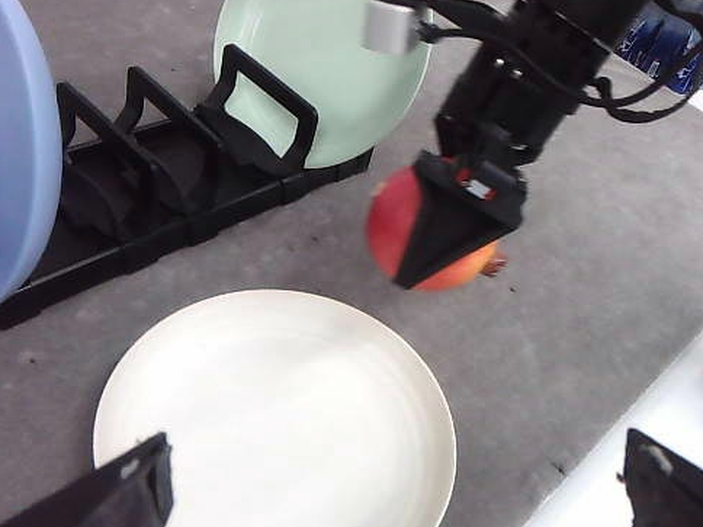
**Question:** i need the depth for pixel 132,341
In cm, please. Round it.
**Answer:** 43 cm

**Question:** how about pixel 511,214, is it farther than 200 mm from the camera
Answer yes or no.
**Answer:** yes

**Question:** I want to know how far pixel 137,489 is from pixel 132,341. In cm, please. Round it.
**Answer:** 34 cm

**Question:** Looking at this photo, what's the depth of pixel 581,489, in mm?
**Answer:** 422 mm

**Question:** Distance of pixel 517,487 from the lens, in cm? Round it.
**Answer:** 41 cm

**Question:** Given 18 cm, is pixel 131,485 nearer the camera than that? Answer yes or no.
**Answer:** yes

